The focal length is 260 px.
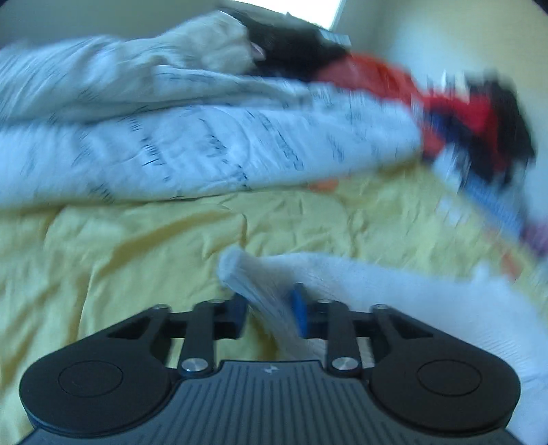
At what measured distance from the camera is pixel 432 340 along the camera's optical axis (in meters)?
0.062

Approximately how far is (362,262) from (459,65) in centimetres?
231.4

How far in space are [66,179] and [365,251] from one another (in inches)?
12.10

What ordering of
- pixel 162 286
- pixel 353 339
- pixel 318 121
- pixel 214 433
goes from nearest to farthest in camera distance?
pixel 214 433 < pixel 353 339 < pixel 162 286 < pixel 318 121

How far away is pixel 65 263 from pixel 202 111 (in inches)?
8.59

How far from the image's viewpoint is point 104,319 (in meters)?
0.134

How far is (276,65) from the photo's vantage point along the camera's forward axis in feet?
2.009

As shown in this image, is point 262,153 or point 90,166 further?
point 262,153

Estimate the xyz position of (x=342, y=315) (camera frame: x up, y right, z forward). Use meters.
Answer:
(-0.032, 0.026, 0.086)

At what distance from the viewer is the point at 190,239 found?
20.0 centimetres

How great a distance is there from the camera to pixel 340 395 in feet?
0.156

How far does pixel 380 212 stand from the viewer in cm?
28.9

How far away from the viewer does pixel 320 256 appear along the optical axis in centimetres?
20.1

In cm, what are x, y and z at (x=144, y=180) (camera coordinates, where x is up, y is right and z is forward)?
(4.5, -12.1, 22.4)

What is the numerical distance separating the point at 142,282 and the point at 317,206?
190mm

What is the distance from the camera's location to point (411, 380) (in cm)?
4.8

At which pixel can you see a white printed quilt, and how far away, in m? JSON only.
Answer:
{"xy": [192, 137], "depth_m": 0.257}

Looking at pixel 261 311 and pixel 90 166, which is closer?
pixel 261 311

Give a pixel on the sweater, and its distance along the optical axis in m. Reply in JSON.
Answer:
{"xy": [253, 284], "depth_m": 0.135}
